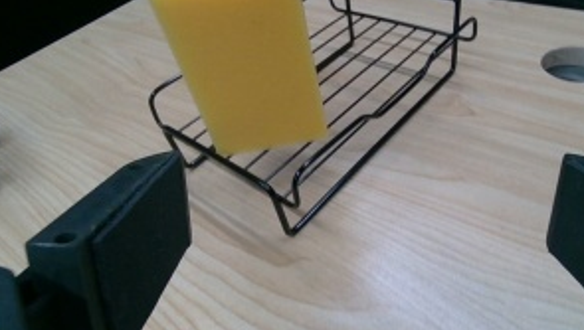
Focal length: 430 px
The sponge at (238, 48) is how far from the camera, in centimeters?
21.9 centimeters.
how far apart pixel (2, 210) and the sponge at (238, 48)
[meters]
0.247 meters.
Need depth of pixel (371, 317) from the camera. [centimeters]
21.3 centimeters.
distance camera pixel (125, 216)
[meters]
0.073 meters.
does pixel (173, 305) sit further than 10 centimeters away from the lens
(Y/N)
Y.
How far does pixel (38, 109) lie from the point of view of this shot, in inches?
17.6 inches.
